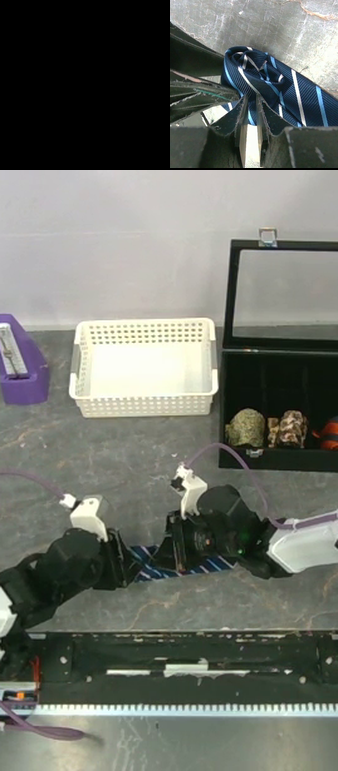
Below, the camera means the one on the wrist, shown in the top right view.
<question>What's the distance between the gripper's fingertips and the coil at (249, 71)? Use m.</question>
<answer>0.026</answer>
